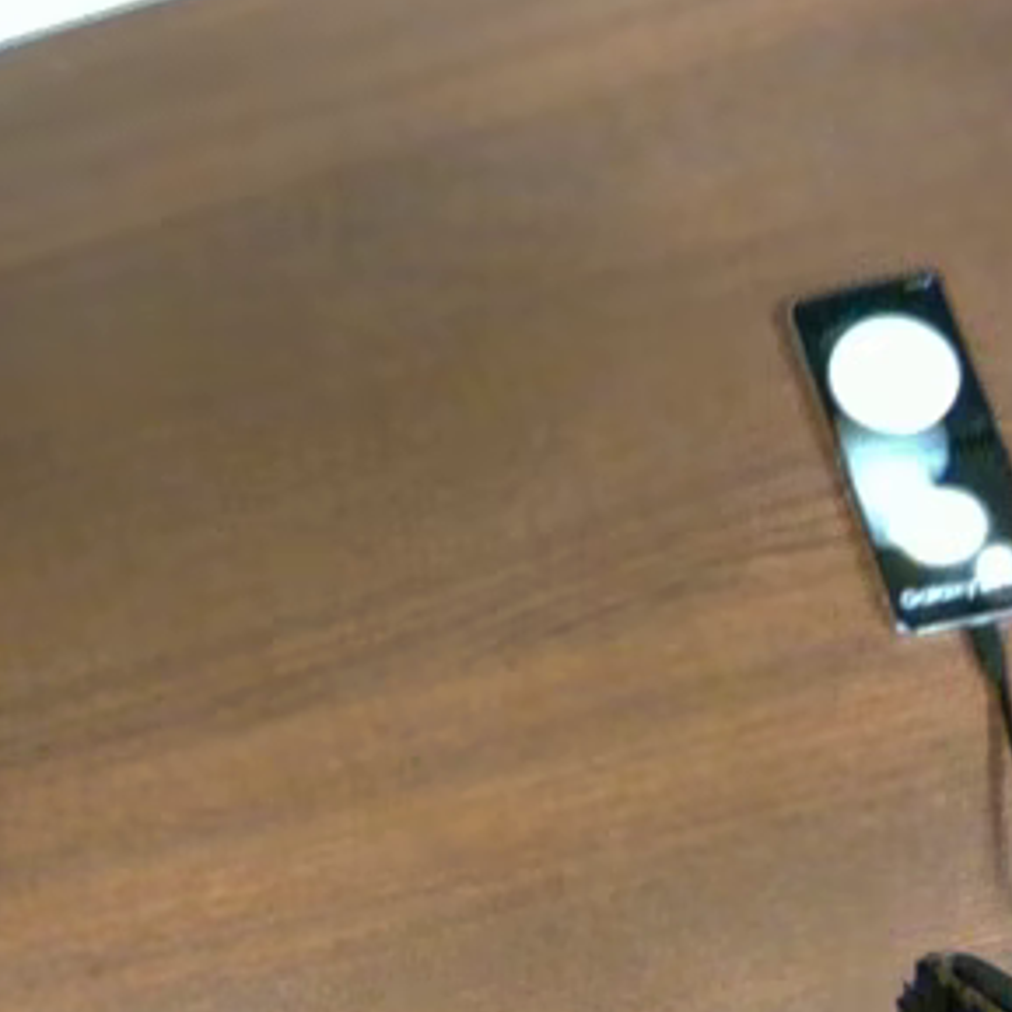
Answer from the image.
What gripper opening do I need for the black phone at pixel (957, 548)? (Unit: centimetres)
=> 7.3
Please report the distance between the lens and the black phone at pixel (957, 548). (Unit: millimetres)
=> 496
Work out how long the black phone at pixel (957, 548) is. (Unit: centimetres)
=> 16.8
